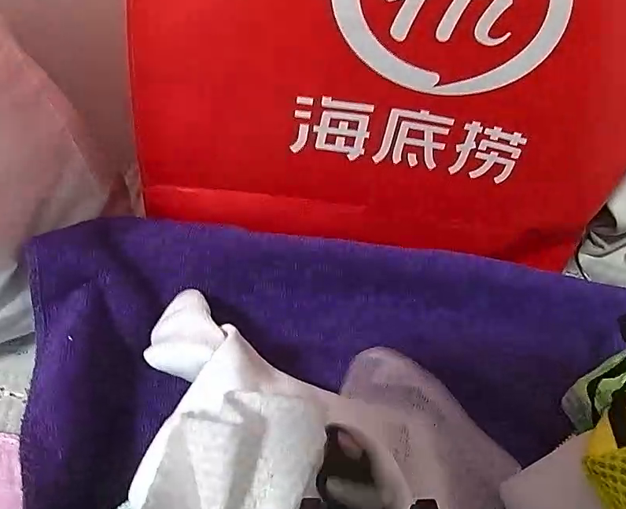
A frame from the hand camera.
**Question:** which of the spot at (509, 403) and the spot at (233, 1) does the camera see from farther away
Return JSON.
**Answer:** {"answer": "spot at (509, 403)"}

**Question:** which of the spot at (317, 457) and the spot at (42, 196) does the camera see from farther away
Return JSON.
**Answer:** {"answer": "spot at (42, 196)"}

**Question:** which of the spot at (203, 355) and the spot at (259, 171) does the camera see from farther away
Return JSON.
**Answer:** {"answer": "spot at (259, 171)"}

